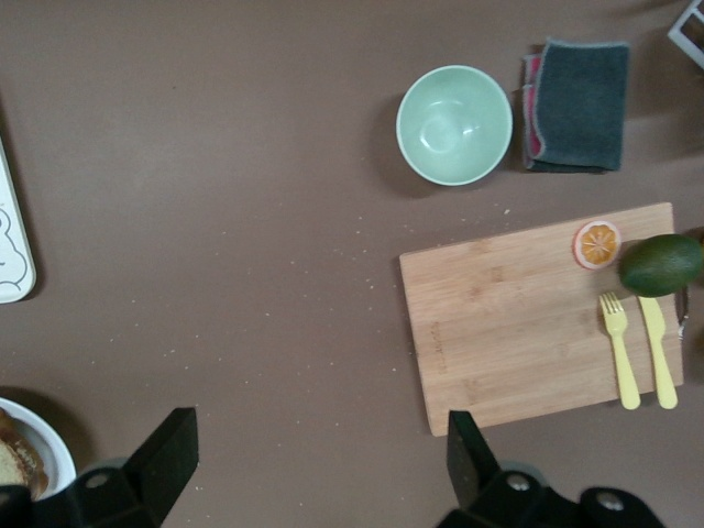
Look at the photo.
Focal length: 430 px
For a straight-on approach to the green bowl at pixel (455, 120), what lateral and vertical repositioning does the gripper need first, in cm? Roughly is fine. Write numbers in words.
=> right thirteen centimetres, up eighteen centimetres
How far must the end effector move forward until its tips are level with the cutting board at pixel (512, 341), in cm? Roughly is fine. Write numbers in words.
=> thirty-five centimetres
How much distance separates the camera from the green bowl, in cm? Roughly is fine. Write numbers in words.
=> forty-seven centimetres
